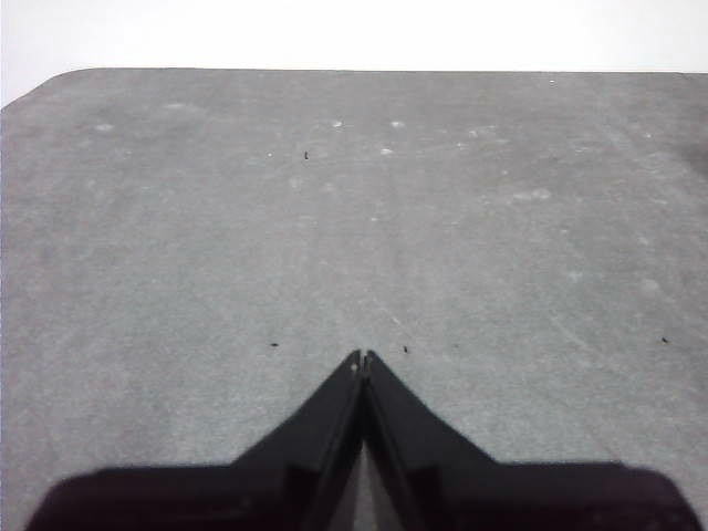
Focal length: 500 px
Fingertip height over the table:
10 centimetres.
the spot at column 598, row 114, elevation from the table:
0 centimetres.
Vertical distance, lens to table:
20 centimetres.
